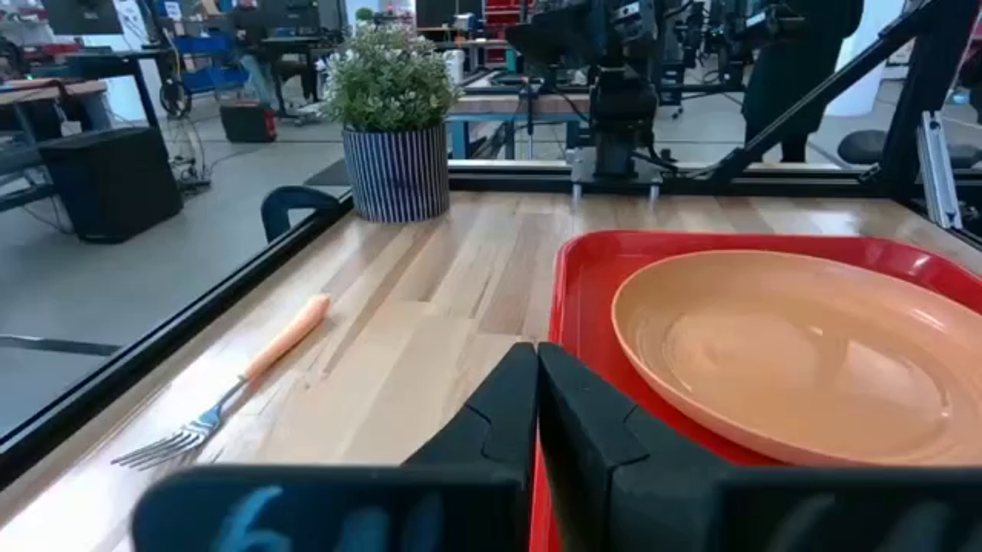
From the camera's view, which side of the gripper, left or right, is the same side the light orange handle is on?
left
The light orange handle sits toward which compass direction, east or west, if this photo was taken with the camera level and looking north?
west
